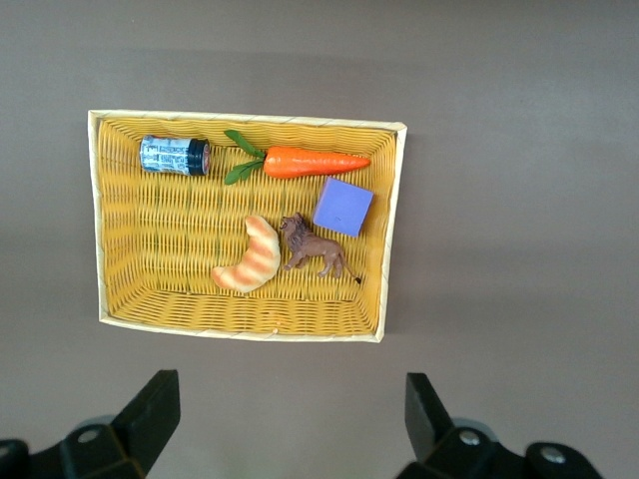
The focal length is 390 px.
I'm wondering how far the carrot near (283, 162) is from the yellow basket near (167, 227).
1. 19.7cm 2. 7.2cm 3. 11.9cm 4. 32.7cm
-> 1
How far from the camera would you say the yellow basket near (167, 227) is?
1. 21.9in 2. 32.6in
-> 1
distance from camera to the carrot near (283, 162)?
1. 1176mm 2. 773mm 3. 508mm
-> 3
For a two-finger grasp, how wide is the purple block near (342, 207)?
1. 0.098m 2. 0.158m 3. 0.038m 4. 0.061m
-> 4
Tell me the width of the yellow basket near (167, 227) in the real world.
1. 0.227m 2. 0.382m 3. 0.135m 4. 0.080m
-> 2
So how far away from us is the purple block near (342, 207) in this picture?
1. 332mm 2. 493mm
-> 2
